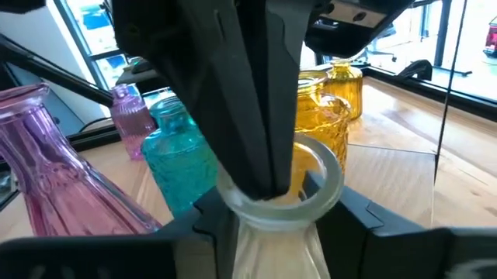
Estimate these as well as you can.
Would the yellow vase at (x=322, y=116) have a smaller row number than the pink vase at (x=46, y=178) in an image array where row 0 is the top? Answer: yes
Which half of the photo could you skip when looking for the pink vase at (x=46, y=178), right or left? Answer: right
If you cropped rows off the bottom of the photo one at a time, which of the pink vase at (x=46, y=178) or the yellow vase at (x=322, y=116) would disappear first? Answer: the pink vase
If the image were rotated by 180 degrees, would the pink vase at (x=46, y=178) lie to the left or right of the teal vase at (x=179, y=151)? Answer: right
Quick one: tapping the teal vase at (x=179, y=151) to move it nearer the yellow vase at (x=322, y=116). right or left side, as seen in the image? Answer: left
